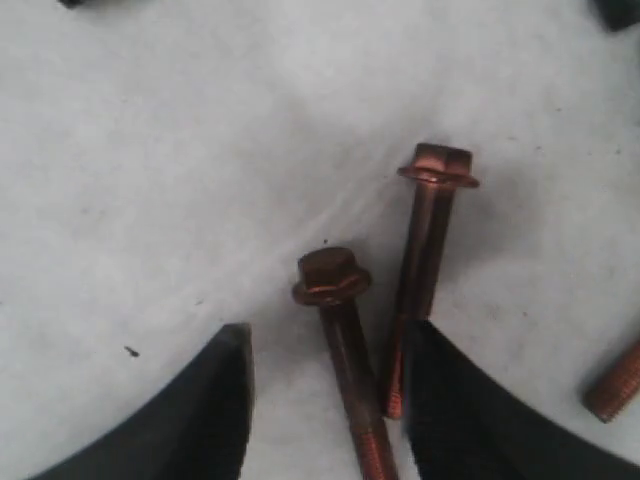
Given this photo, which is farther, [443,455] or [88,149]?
[88,149]

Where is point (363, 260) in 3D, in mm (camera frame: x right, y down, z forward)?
(12, 12, 143)

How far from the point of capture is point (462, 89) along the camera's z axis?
0.482 feet

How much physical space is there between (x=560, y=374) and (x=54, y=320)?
0.149m

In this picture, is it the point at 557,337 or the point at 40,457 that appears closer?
the point at 40,457

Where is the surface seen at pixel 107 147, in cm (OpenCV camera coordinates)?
(-5.5, -1.8, 12.8)

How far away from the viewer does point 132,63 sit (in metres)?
0.128

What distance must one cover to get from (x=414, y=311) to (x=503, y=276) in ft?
0.117

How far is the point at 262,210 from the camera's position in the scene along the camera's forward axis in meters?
0.136

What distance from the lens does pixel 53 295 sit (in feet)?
0.416

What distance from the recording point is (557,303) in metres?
0.157

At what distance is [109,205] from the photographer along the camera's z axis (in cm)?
12.8

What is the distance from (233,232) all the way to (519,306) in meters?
0.091

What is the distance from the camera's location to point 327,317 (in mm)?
131

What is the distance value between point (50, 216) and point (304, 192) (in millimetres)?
65

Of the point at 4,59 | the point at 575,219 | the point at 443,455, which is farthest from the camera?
the point at 575,219

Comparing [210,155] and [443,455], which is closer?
[443,455]

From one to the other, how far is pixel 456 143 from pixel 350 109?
0.111 feet

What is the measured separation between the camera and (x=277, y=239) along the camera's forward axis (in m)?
0.138

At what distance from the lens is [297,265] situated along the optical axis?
0.139 metres

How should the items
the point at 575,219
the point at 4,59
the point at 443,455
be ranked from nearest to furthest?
the point at 443,455, the point at 4,59, the point at 575,219

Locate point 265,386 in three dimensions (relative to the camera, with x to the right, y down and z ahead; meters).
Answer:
(-0.015, 0.047, 0.139)

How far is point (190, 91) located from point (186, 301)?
5.6cm
